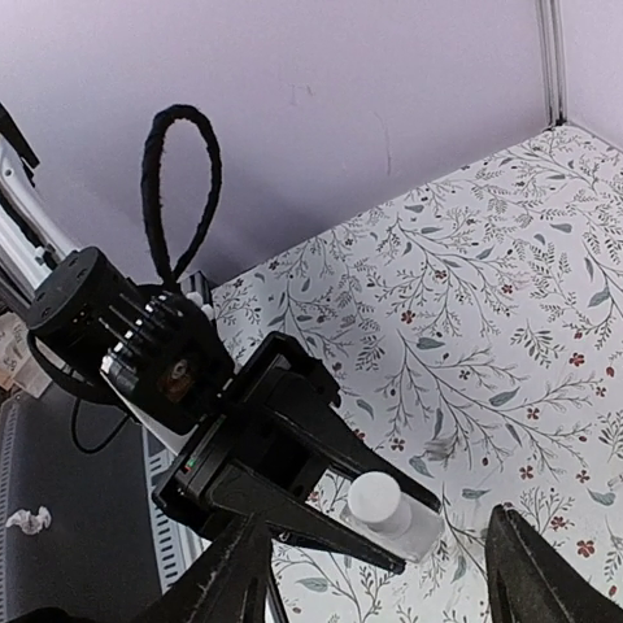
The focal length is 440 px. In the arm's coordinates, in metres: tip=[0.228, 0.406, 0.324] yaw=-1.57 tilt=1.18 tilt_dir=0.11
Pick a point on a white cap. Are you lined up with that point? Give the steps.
White cap: pixel (377, 502)
Spot straight below the gripper: (473, 600)
Error right in the picture ≈ -0.006 m
Error up in the picture ≈ 0.015 m
Picture right, in the arm's axes = (cos(yaw), sin(yaw)) = (cos(-1.57), sin(-1.57)) = (0.001, -1.000)
Picture up, in the arm's axes = (-sin(yaw), cos(yaw)) = (1.000, 0.001)
Move = error right * picture right + error up * picture up = -0.006 * (0.001, -1.000) + 0.015 * (1.000, 0.001) = (0.015, 0.006) m
Target = tip + move = (0.228, 0.406) + (0.015, 0.006) = (0.243, 0.412) m
Distance to move = sqrt(0.015^2 + 0.006^2) = 0.016 m
Lined up (within 0.02 m)? 0.016 < 0.02, so yes
